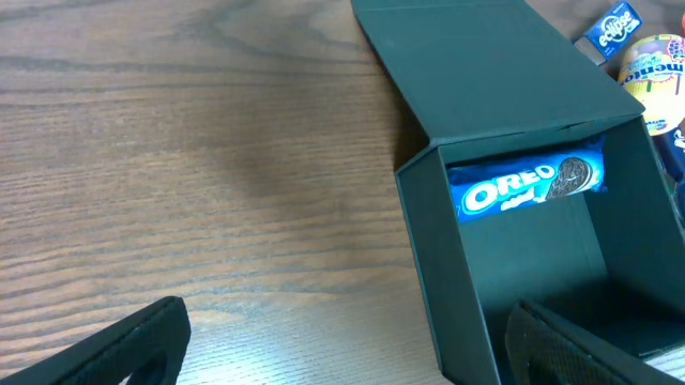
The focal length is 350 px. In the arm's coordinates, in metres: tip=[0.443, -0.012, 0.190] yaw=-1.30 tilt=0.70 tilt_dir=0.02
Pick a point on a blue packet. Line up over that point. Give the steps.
Blue packet: pixel (498, 186)
Going straight down, the gripper lands at: (293, 284)
Gap right in the image ≈ 0.162 m
Gap up in the image ≈ 0.080 m
Image right, in the arm's axes = (cos(yaw), sin(yaw)) = (cos(-1.30), sin(-1.30)) = (0.267, -0.964)
Image up, in the arm's axes = (-sin(yaw), cos(yaw)) = (0.964, 0.267)
Move = gap right × image right + gap up × image up = 0.162 × (0.267, -0.964) + 0.080 × (0.964, 0.267) = (0.120, -0.135) m
New position = tip + move = (0.443, -0.012) + (0.120, -0.135) = (0.563, -0.147) m
Length of the move = √(0.120² + (-0.135)²) = 0.181 m
Already lined up (within 0.02 m)? 0.181 ≥ 0.02, so no
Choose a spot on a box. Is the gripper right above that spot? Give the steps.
Box: pixel (503, 89)
Going straight down, the gripper lands at: (293, 284)
Gap right in the image ≈ 0.165 m
Gap up in the image ≈ 0.162 m
Image right, in the arm's axes = (cos(yaw), sin(yaw)) = (cos(-1.30), sin(-1.30)) = (0.267, -0.964)
Image up, in the arm's axes = (-sin(yaw), cos(yaw)) = (0.964, 0.267)
Move = gap right × image right + gap up × image up = 0.165 × (0.267, -0.964) + 0.162 × (0.964, 0.267) = (0.200, -0.116) m
New position = tip + move = (0.443, -0.012) + (0.200, -0.116) = (0.643, -0.128) m
Length of the move = √(0.200² + (-0.116)²) = 0.231 m
Lined up (within 0.02 m)? 0.231 ≥ 0.02, so no
